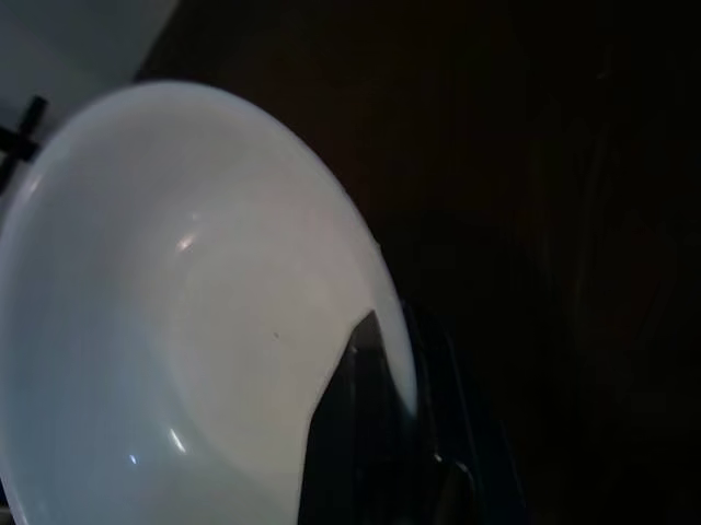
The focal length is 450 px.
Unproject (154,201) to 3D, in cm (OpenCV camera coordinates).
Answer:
(-6.1, -1.8, 13.3)

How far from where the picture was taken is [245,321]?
0.136 m

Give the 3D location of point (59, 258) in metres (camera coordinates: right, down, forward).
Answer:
(-0.093, -0.001, 0.137)

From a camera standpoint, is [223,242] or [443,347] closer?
[443,347]

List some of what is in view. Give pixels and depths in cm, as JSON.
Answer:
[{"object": "white bowl", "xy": [164, 317], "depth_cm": 15.0}]

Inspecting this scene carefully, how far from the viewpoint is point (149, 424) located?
15.2 centimetres

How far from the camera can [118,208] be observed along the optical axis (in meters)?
0.134

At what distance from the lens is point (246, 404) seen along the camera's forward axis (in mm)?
139

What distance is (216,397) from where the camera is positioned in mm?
143

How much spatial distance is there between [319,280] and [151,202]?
0.190ft

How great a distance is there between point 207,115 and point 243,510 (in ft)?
0.381

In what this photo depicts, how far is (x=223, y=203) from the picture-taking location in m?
0.127

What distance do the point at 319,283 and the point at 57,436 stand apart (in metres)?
0.107

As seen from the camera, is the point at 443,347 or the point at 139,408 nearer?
the point at 443,347

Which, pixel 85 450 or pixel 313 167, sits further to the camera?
pixel 85 450

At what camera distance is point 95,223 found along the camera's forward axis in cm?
13.6

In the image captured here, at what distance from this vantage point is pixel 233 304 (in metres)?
0.138
